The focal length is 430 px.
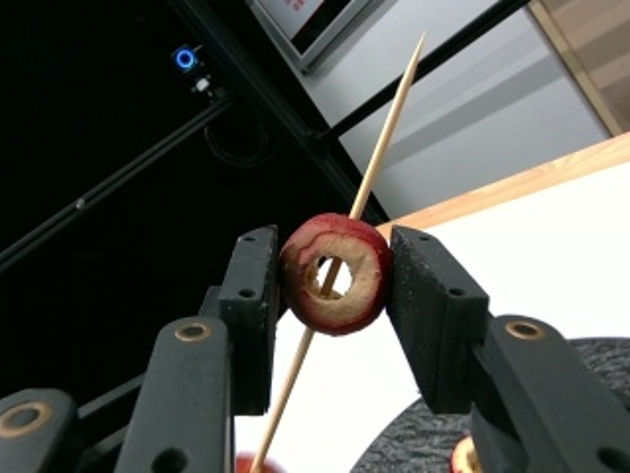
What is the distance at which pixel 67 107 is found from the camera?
4.034 ft

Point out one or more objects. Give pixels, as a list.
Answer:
- skewer [388, 125]

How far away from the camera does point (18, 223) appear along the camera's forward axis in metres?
1.106

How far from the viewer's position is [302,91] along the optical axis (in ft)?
5.345

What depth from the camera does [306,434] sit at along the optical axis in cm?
32.3

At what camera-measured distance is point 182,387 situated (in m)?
0.055

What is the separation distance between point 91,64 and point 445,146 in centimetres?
122.2

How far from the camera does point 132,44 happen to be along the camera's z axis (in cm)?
138.2

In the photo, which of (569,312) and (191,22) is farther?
(191,22)

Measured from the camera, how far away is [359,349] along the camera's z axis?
369 mm

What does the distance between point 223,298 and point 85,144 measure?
1372 mm

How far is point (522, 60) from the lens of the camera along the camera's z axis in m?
1.289

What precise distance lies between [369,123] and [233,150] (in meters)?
0.559

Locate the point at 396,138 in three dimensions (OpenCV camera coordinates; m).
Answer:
(0.317, -0.380, 1.679)

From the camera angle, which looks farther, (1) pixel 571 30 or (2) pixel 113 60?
(2) pixel 113 60

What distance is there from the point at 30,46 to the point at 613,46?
164.4cm

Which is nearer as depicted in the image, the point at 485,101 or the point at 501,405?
the point at 501,405

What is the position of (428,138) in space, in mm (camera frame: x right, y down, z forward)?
(420, -363, 1605)
